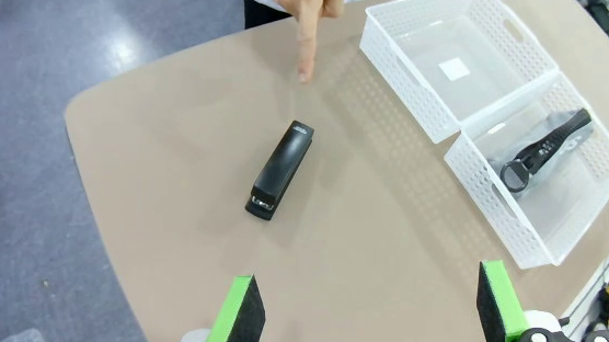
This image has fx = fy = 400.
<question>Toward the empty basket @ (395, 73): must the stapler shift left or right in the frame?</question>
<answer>right</answer>
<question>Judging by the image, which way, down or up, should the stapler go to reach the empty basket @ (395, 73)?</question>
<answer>up</answer>
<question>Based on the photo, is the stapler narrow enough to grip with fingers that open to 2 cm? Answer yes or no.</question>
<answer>No</answer>
